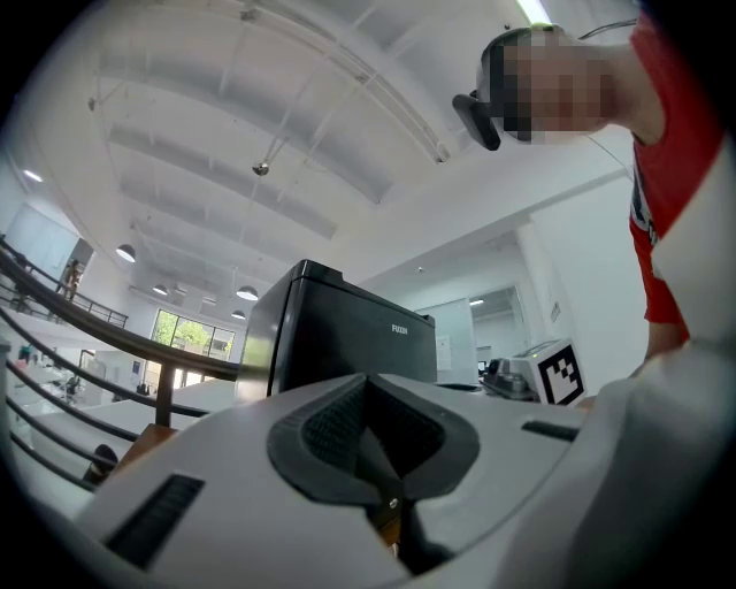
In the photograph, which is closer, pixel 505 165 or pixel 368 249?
pixel 505 165

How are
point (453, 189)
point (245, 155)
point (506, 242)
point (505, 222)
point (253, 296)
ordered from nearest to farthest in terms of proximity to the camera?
point (505, 222)
point (453, 189)
point (245, 155)
point (506, 242)
point (253, 296)

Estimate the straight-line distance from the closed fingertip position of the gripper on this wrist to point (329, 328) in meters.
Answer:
0.14

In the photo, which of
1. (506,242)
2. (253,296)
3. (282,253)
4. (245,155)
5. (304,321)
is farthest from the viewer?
(282,253)

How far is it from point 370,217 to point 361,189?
50.9 centimetres

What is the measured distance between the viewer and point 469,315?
124.82 inches

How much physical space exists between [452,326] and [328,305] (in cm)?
370.0

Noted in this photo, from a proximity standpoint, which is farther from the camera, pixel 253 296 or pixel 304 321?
pixel 253 296

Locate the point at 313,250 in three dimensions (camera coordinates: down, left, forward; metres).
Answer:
(-1.114, 1.442, 4.439)

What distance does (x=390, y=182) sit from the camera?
258.6cm

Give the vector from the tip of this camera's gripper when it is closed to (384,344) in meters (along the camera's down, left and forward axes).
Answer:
(0.042, -0.023, 0.196)

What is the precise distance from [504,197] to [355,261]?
2.15 meters

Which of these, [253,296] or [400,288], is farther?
[400,288]

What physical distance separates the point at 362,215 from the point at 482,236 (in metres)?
2.25

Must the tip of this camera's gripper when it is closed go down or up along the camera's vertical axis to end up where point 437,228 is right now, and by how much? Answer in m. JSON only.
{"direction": "up", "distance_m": 0.740}

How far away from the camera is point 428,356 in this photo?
0.43m

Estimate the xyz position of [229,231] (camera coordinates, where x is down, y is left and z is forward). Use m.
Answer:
(-1.520, 3.480, 3.572)

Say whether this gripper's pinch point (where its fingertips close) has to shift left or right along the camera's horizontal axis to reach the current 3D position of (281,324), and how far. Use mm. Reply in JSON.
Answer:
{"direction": "left", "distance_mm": 127}

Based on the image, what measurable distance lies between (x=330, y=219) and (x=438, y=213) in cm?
245.8

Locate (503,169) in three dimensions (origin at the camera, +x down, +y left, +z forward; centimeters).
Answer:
(-123.5, -136.5, 126.6)

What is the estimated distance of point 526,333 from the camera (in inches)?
88.77

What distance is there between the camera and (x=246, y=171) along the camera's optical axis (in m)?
2.35

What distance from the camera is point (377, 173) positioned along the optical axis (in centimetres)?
245.3

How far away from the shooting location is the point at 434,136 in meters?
1.64

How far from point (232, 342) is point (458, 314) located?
25.646ft

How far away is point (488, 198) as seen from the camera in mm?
1354

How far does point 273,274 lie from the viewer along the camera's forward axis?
5287 mm
